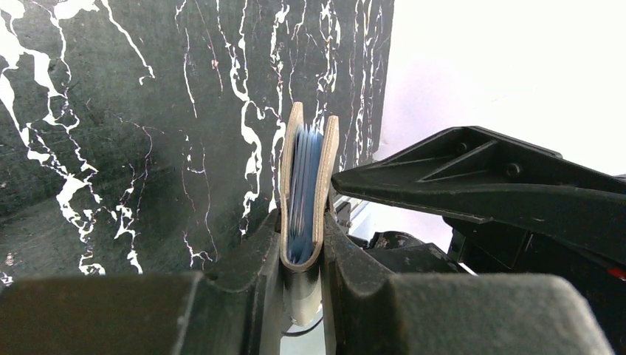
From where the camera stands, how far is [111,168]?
6.67 inches

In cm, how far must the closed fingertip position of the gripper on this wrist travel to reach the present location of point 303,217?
3.4

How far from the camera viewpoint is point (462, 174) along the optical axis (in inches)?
5.95

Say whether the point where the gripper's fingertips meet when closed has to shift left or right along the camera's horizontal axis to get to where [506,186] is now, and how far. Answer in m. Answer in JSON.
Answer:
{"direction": "right", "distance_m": 0.081}

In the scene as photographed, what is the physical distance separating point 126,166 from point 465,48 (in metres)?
0.534

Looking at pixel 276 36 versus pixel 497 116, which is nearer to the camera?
pixel 276 36

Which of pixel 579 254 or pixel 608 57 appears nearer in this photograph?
pixel 579 254

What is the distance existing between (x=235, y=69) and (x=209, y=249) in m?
0.139

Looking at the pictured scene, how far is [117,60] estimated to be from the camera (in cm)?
16.0

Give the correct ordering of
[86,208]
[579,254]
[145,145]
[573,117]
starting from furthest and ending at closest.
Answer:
[573,117] → [145,145] → [86,208] → [579,254]

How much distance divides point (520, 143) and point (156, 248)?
214 mm

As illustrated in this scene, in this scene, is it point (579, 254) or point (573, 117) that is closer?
point (579, 254)

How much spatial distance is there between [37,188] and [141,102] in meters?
0.065

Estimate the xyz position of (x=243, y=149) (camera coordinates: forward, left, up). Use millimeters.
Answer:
(264, 52, 25)

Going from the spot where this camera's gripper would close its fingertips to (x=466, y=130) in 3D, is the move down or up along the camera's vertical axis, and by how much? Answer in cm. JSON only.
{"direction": "up", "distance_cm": 4.4}

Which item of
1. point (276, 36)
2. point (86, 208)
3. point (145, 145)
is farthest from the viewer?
point (276, 36)

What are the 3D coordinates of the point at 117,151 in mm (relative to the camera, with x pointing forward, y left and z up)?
(171, 102, 16)

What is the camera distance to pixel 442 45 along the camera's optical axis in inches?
20.81

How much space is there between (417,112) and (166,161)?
49.6 cm

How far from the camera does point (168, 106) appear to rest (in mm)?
192

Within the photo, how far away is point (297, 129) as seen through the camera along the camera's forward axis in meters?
0.133

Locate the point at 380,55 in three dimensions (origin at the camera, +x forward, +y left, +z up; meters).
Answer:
(0.511, -0.118, 0.201)

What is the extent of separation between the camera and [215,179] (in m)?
0.241

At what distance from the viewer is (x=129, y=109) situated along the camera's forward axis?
171 mm

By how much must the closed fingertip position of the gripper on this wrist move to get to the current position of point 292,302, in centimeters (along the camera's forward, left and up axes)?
(-2.3, 0.3, -3.1)

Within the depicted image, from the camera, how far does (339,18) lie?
364 mm

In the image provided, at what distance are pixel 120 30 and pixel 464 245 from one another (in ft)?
0.734
